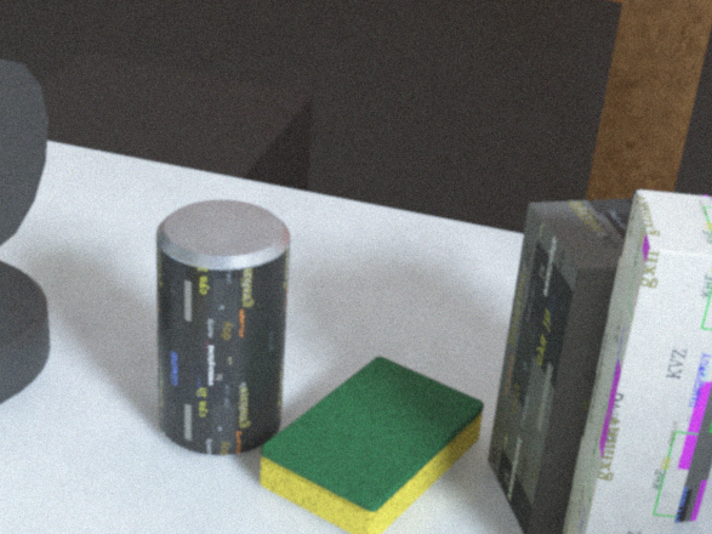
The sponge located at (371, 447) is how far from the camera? 63.2 centimeters.
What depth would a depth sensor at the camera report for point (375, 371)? 68.9 centimeters.
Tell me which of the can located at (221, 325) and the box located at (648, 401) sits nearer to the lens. The box.
